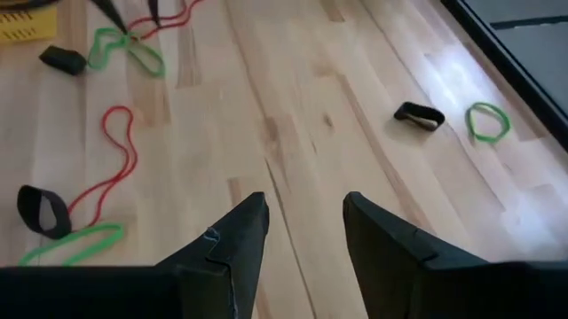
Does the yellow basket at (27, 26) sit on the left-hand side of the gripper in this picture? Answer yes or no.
yes
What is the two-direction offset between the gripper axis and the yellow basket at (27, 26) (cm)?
left: 30.4 centimeters; up: 8.1 centimeters
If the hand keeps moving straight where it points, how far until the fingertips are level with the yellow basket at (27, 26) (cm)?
26.5 centimeters
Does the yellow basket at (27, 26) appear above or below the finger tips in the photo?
above
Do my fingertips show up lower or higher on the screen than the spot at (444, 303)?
higher
